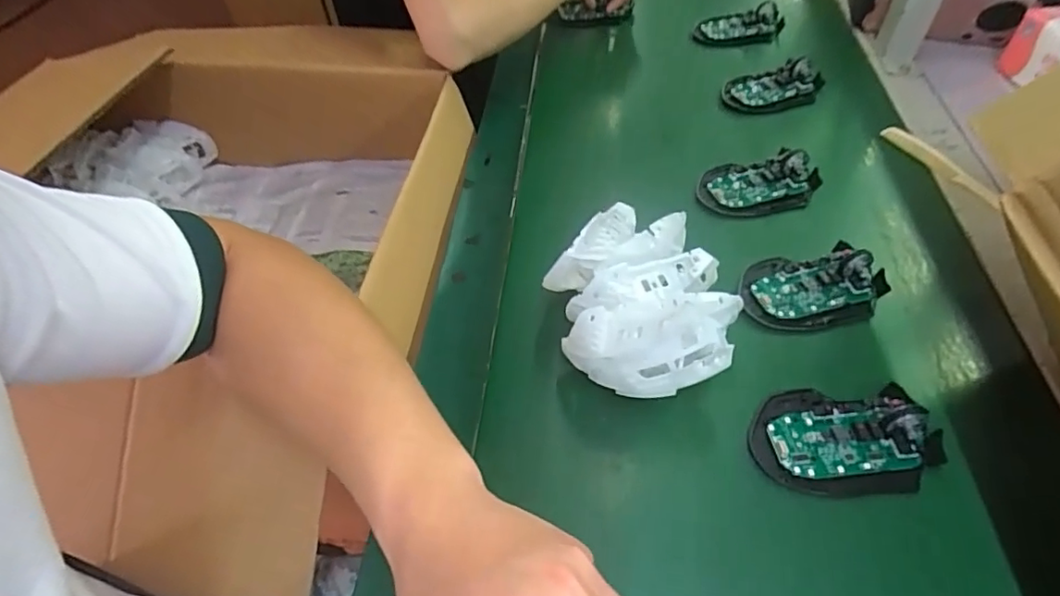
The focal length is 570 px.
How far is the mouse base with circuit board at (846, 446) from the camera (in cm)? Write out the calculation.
Opposite edges: (748, 449), (943, 435)
Physical size ≈ 12.8 cm
Size in the image = √((943 − 748)² + (449 − 435)²) = 196 px
Distance = focal length × physical size / size in the image = 570 × 12.8 / 196 = 37.2 cm
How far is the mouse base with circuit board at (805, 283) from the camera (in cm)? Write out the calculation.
Opposite edges: (744, 306), (885, 270)
Physical size ≈ 11.7 cm
Size in the image = √((885 − 744)² + (306 − 270)²) = 146 px
Distance = focal length × physical size / size in the image = 570 × 11.7 / 146 = 45.7 cm
